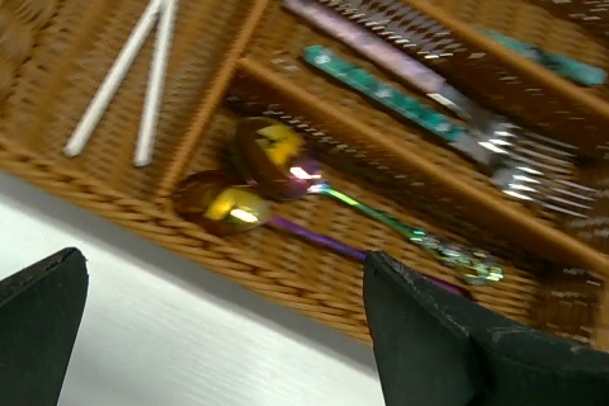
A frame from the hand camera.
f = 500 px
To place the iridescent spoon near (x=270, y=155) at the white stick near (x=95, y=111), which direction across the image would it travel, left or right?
left

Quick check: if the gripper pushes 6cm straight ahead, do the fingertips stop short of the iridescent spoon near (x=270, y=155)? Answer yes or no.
Yes

